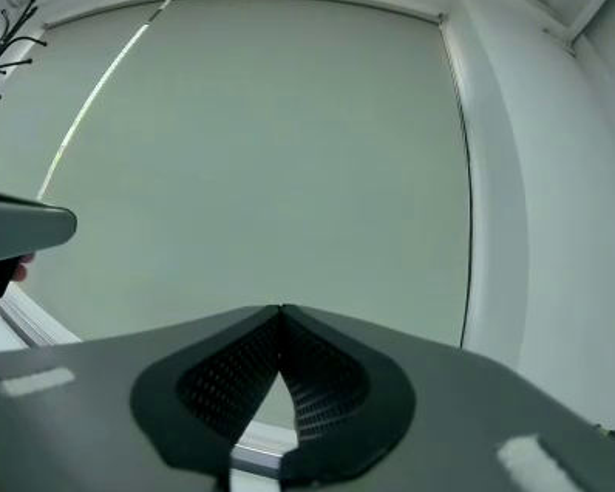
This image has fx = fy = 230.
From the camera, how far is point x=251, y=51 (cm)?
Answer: 74.6 centimetres.
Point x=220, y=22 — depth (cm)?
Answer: 76.4 centimetres.
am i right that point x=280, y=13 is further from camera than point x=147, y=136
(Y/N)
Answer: Y.
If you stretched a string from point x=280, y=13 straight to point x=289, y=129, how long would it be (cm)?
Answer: 75.8 centimetres.
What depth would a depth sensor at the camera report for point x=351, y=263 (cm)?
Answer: 67.5 centimetres.
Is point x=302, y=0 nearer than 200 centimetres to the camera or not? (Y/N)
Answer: Y.
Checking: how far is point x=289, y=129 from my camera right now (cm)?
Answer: 71.1 centimetres.
